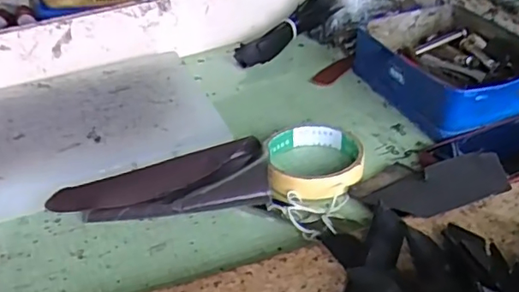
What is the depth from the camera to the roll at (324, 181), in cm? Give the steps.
Edges: (268, 163), (364, 163)
Physical size parallel to the image plane ≈ 8.1 cm
Apparent size = 364 - 268 = 96 px
Focal length ≈ 560 px
Distance from the camera = focal length * physical size / apparent size = 560 * 8.1 / 96 = 47.2 cm
